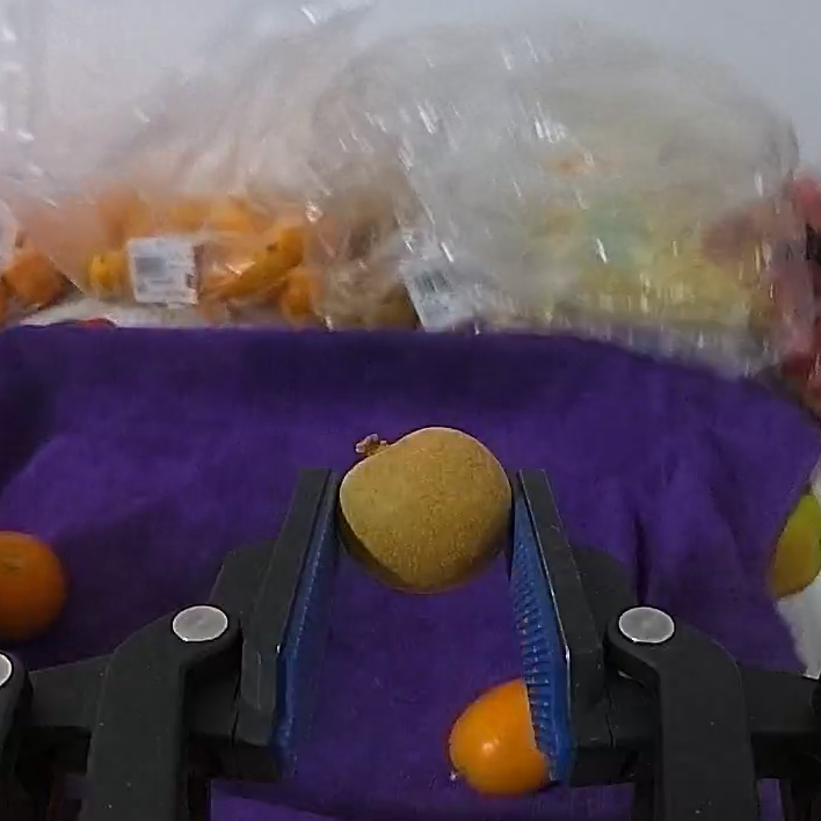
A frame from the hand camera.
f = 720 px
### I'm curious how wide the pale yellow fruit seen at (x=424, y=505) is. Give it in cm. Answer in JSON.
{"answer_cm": 2.6}

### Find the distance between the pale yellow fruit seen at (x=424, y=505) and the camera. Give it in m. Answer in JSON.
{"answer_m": 0.106}

